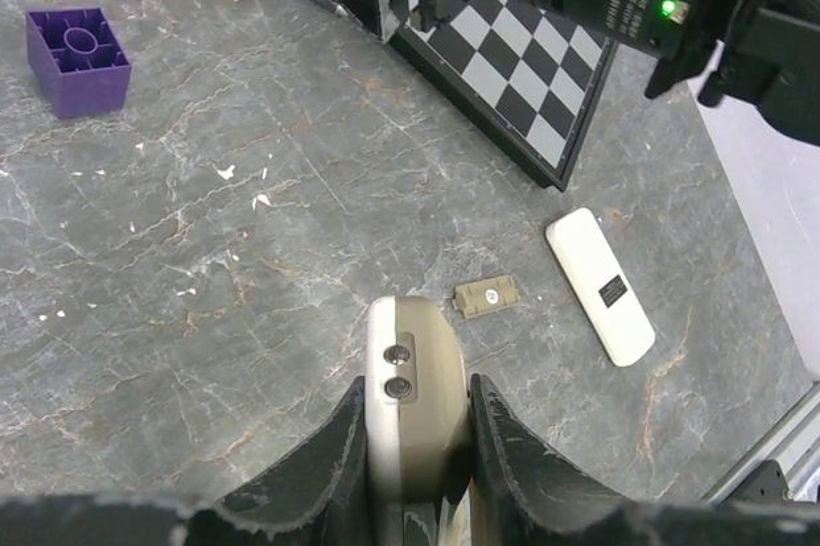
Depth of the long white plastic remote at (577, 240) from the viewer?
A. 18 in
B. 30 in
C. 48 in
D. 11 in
A. 18 in
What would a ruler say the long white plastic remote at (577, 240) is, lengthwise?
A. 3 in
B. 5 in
B. 5 in
